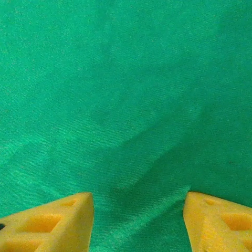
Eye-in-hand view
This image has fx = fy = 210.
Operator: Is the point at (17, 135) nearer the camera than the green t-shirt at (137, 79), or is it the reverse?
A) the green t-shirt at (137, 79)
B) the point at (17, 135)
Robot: A)
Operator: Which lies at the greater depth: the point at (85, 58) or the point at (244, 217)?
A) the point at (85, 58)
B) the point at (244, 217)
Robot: A)
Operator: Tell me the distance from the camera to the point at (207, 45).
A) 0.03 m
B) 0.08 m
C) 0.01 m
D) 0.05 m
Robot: B)
